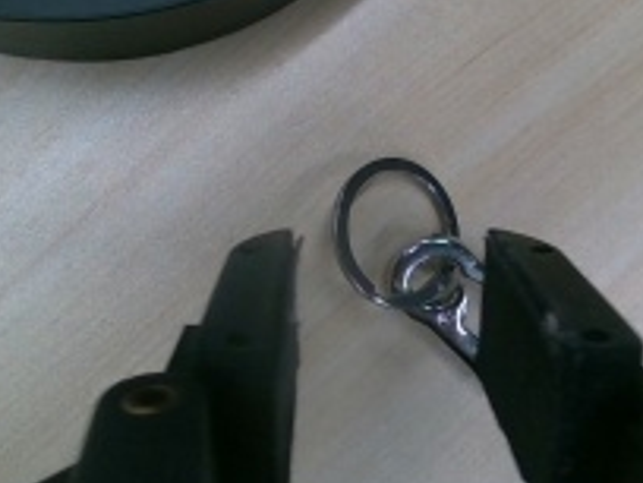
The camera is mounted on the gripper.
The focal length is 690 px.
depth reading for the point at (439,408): 14.6 cm
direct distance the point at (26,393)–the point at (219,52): 7.6 cm
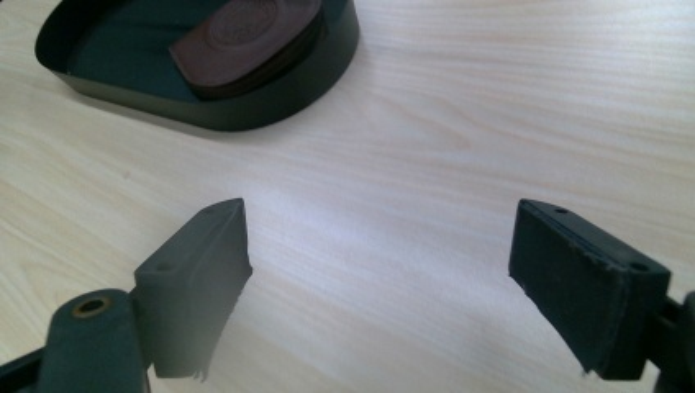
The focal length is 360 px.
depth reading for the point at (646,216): 15.5 cm
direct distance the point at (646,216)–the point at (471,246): 7.5 cm
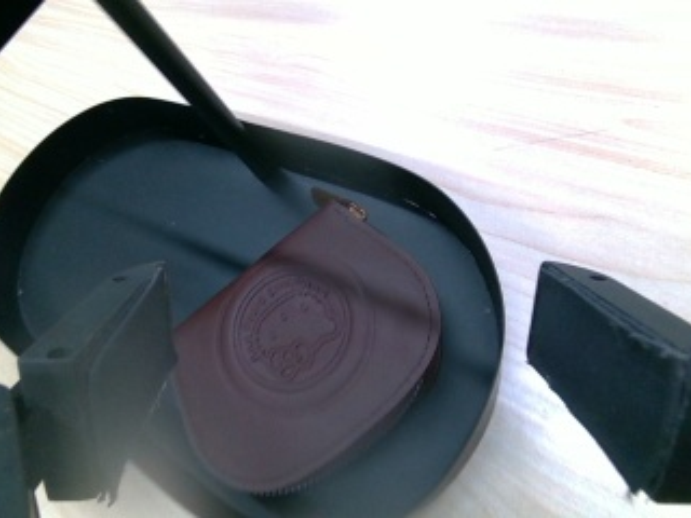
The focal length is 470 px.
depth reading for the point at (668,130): 20.0 cm
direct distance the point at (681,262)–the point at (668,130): 5.9 cm
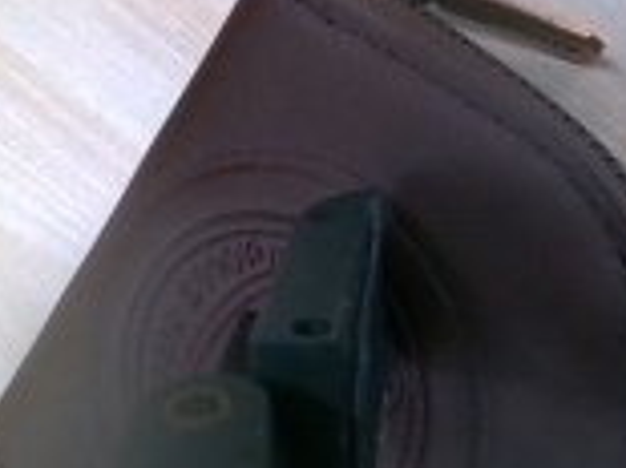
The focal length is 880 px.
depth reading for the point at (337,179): 10.9 cm
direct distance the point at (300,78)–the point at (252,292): 3.1 cm
